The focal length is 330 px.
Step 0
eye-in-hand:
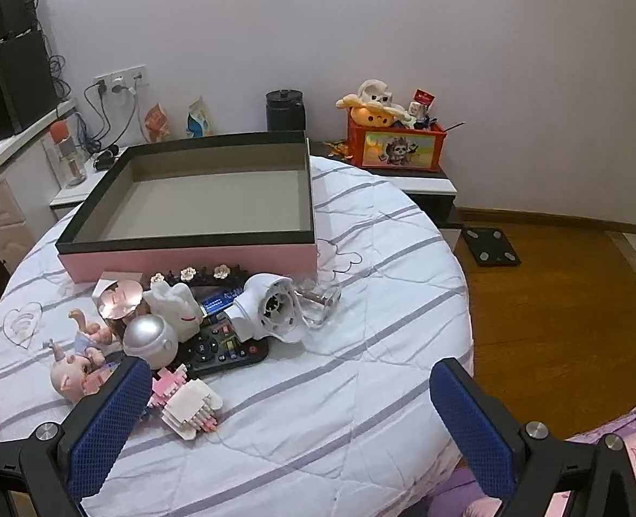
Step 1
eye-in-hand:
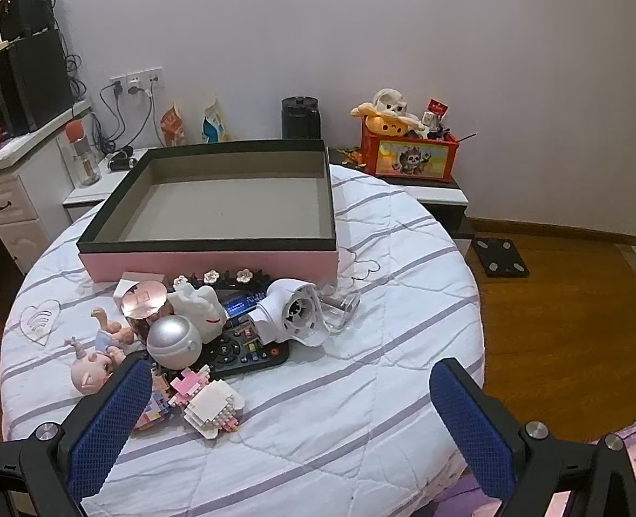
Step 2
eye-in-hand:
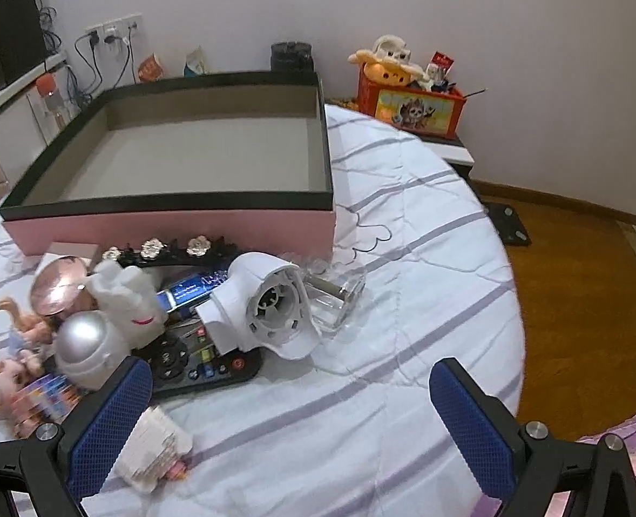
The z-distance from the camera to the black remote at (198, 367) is 6.7 inches.
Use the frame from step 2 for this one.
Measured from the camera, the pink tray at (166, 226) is 8.1 inches away.
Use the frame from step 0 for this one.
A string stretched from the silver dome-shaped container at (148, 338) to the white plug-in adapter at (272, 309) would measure 3.9 inches.
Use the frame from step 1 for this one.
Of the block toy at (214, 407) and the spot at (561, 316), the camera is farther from the spot at (561, 316).
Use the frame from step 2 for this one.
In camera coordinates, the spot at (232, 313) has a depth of 6.2 inches.
